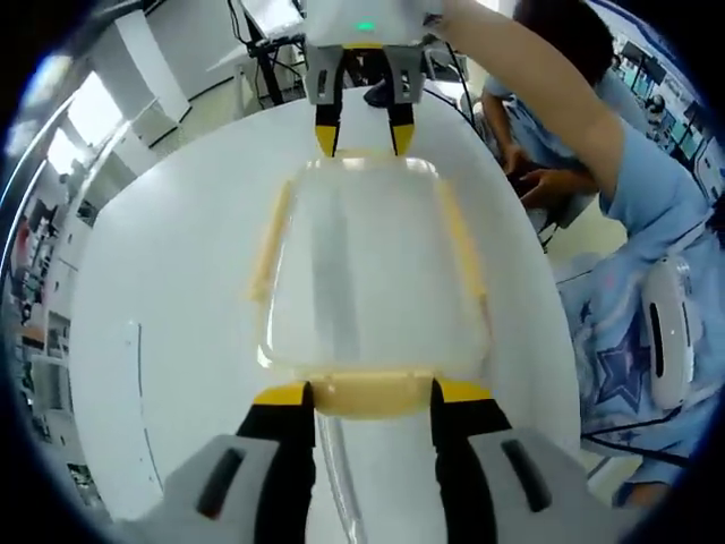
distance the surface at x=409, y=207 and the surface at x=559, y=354 About 22.5 centimetres, straight-line.
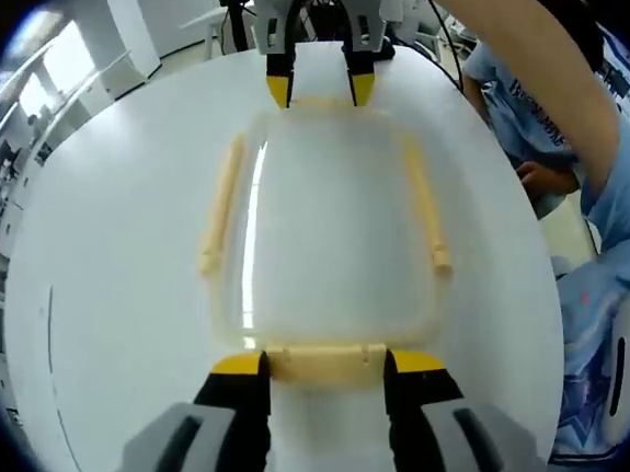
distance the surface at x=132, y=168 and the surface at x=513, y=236 About 38.9 centimetres, straight-line.
